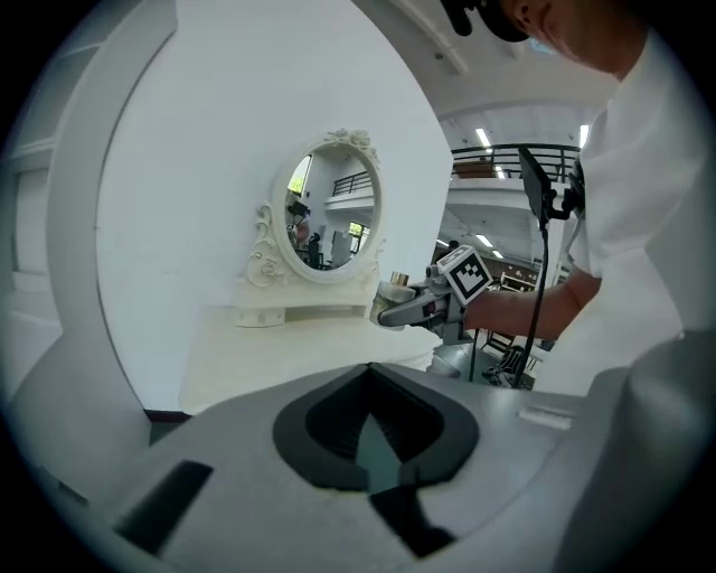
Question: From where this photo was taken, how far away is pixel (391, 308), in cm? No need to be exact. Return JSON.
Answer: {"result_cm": 26}

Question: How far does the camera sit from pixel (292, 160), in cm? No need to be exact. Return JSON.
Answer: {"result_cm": 52}

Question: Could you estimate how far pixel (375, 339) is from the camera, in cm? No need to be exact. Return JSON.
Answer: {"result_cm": 71}

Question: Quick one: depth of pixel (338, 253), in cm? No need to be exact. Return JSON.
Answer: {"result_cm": 83}

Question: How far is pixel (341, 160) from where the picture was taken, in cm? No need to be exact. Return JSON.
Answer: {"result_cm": 69}

